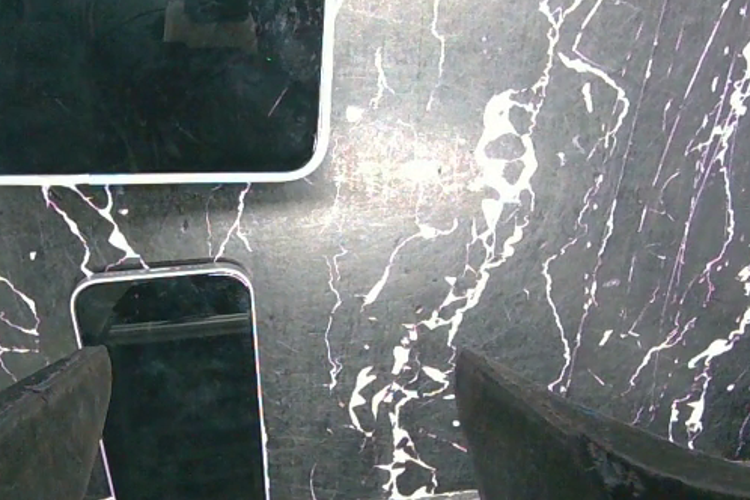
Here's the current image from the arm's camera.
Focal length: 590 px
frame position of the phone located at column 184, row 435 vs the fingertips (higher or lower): lower
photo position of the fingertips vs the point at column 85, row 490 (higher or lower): higher
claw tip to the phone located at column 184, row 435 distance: 0.127 m
